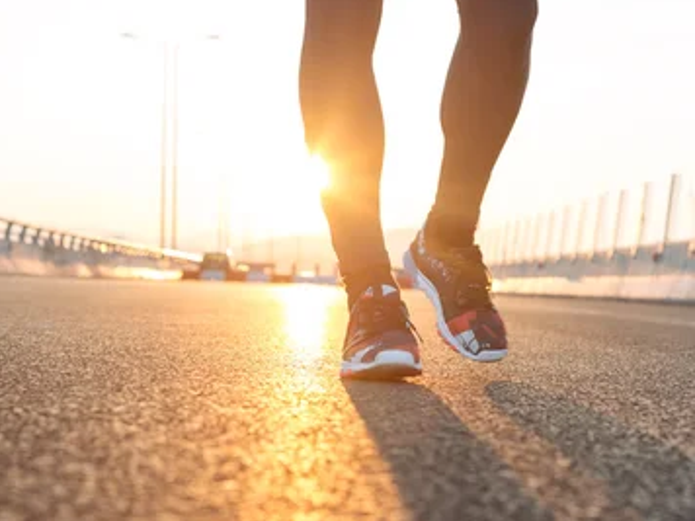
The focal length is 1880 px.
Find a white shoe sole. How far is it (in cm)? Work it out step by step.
Position in the image: (442, 319)
Edges: (403, 254), (483, 361)
Size in the image = sqrt((483 - 403)**2 + (361 - 254)**2) = 134 px
Real size ~ 18.9 cm
Depth = focal length * real size / size in the image = 1880 * 18.9 / 134 = 265.2 cm
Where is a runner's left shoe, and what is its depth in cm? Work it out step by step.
Position in the image: (459, 299)
Edges: (420, 233), (496, 360)
Size in the image = sqrt((496 - 420)**2 + (360 - 233)**2) = 148 px
Real size ~ 20.0 cm
Depth = focal length * real size / size in the image = 1880 * 20.0 / 148 = 254.1 cm
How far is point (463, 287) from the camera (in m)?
2.544
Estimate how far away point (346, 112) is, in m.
2.546
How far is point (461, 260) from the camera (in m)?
2.557
